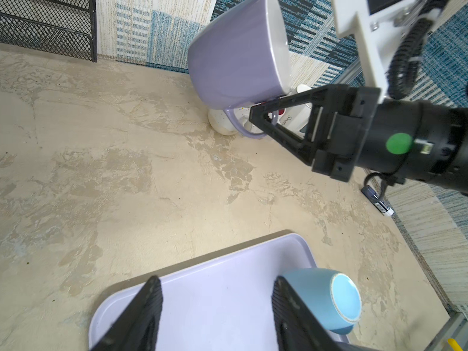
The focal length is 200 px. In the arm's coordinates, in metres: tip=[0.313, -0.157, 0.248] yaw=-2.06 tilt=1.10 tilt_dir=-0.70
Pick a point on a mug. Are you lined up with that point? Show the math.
Mug: at (327, 290)
Spot straight below the gripper: (151, 308)
Error right in the image ≈ 0.217 m
Error up in the image ≈ 0.017 m
Image right, in the arm's axes = (cos(yaw), sin(yaw)) = (cos(-2.06), sin(-2.06)) = (-0.470, -0.883)
Image up, in the arm's axes = (-sin(yaw), cos(yaw)) = (0.883, -0.470)
Move = error right · image right + error up · image up = 0.217 · (-0.470, -0.883) + 0.017 · (0.883, -0.470) = (-0.087, -0.200) m
Target = tip + move = (0.313, -0.157) + (-0.087, -0.200) = (0.226, -0.357) m
Distance to move = √((-0.087)² + (-0.200)²) = 0.218 m
Lined up (within 0.02 m)? 0.218 ≥ 0.02, so no
